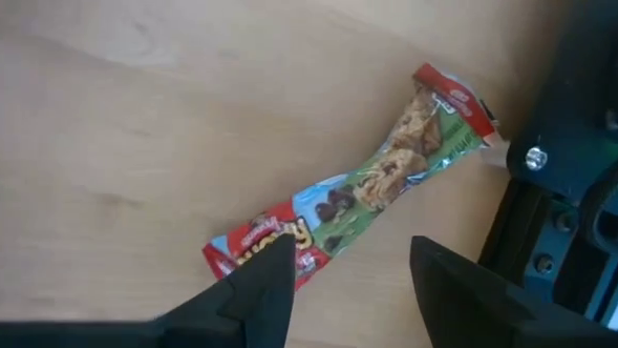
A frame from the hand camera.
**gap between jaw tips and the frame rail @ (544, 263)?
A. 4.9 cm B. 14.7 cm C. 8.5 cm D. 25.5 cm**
C

